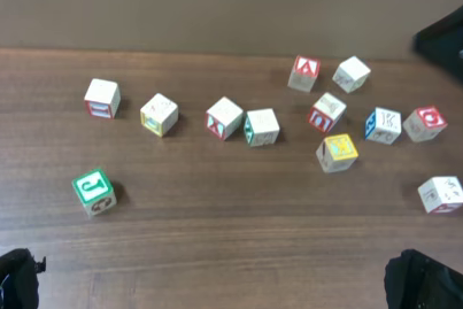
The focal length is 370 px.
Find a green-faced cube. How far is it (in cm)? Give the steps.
Pixel: (92, 184)
Edges: (86, 174), (104, 210)
Size in pixels = sqrt((104 - 86)^2 + (210 - 174)^2) = 40 px
True size: about 4.0 cm
Depth = focal length * true size / size in pixels = 370 * 4.0 / 40 = 37.0 cm
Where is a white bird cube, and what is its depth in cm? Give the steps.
Pixel: (441, 190)
Edges: (435, 177), (449, 211)
Size in pixels = sqrt((449 - 435)^2 + (211 - 177)^2) = 37 px
True size: about 3.9 cm
Depth = focal length * true size / size in pixels = 370 * 3.9 / 37 = 39.0 cm
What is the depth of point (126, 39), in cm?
47.9
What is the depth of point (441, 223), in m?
0.40
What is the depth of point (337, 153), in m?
0.40
